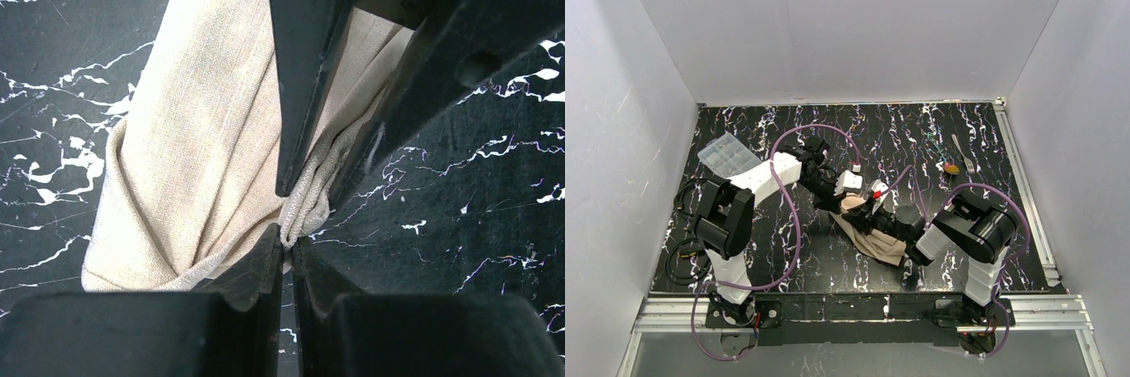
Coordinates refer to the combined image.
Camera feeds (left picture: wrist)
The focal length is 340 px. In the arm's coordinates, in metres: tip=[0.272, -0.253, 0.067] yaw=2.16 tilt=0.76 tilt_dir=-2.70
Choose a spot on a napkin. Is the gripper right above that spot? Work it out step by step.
Napkin: pixel (193, 141)
Going straight down, the gripper lands at: (277, 215)
Gap right in the picture ≈ -0.043 m
Gap up in the picture ≈ 0.040 m
Picture right, in the arm's axes = (cos(yaw), sin(yaw)) = (cos(2.16), sin(2.16)) = (-0.556, 0.831)
Picture up, in the arm's axes = (-sin(yaw), cos(yaw)) = (-0.831, -0.556)
Move = gap right × picture right + gap up × picture up = -0.043 × (-0.556, 0.831) + 0.040 × (-0.831, -0.556) = (-0.009, -0.058) m
New position = tip + move = (0.272, -0.253) + (-0.009, -0.058) = (0.263, -0.311) m
Distance to move = √((-0.009)² + (-0.058)²) = 0.059 m
Lined up (within 0.02 m)? 0.059 ≥ 0.02, so no
